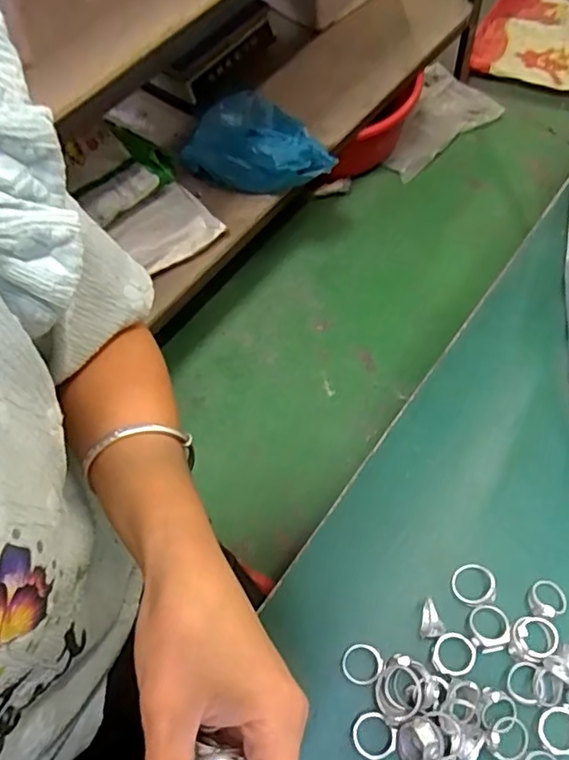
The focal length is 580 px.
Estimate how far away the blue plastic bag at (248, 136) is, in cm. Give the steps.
Opposite edges: (214, 104), (327, 175)
Actual span ≈ 24.9 cm
Apparent span = √((327 - 214)² + (175 - 104)²) = 133 px
Depth = focal length · actual span / apparent span = 580 · 24.9 / 133 = 108.6 cm
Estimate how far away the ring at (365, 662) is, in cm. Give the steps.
Opposite edges: (340, 665), (384, 665)
Actual span ≈ 2.3 cm
Apparent span = 384 - 340 = 44 px
Depth = focal length · actual span / apparent span = 580 · 2.3 / 44 = 30.3 cm
